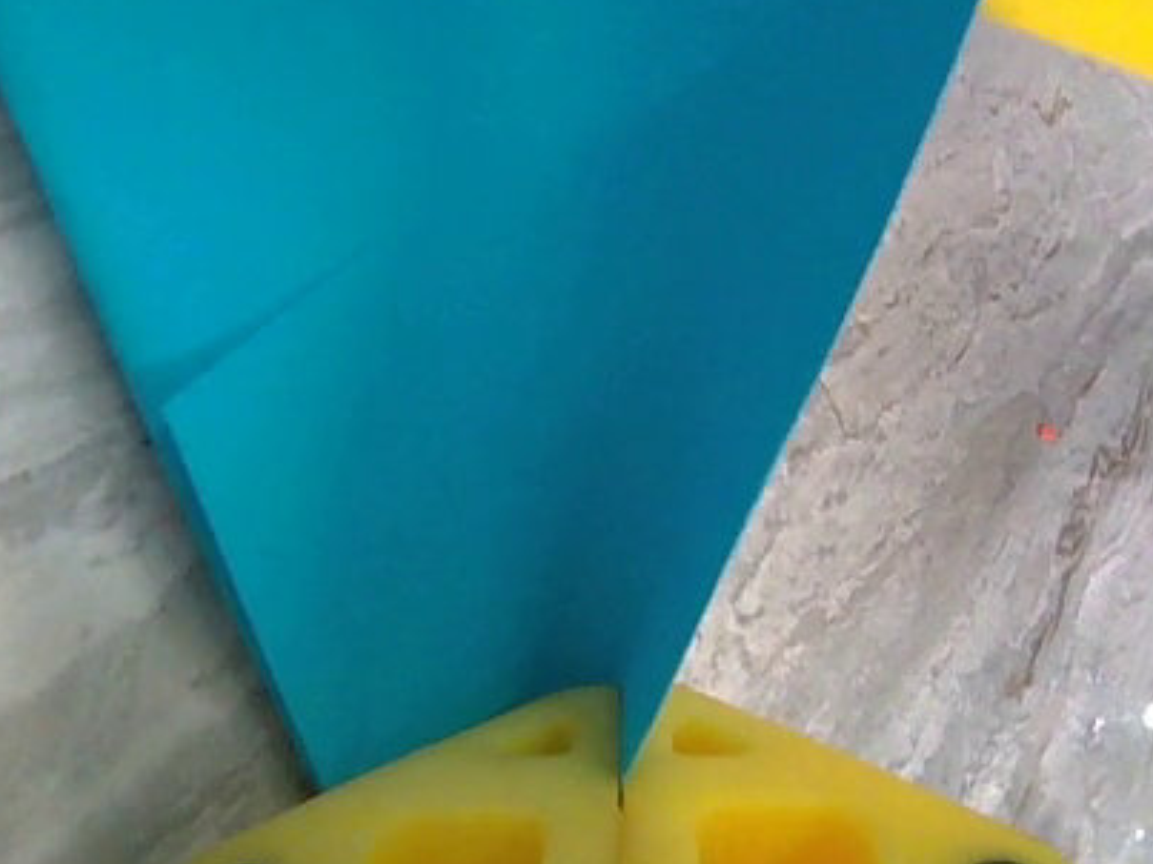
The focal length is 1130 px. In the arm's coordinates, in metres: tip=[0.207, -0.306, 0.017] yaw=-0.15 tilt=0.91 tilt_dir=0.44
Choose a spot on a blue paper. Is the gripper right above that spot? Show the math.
Blue paper: pixel (470, 18)
Where the gripper would land: (556, 731)
Offset right in the picture ≈ -0.019 m
Offset up in the picture ≈ 0.057 m
Picture right, in the arm's axes = (cos(yaw), sin(yaw)) = (cos(-0.15), sin(-0.15)) = (0.989, -0.149)
Picture up, in the arm's axes = (-sin(yaw), cos(yaw)) = (0.149, 0.989)
Move = offset right · picture right + offset up · picture up = -0.019 · (0.989, -0.149) + 0.057 · (0.149, 0.989) = (-0.010, 0.059) m
Goal = tip + move = (0.207, -0.306) + (-0.010, 0.059) = (0.197, -0.247) m
Distance to move = √((-0.010)² + 0.059²) = 0.060 m
Lined up (within 0.02 m)? 0.060 ≥ 0.02, so no
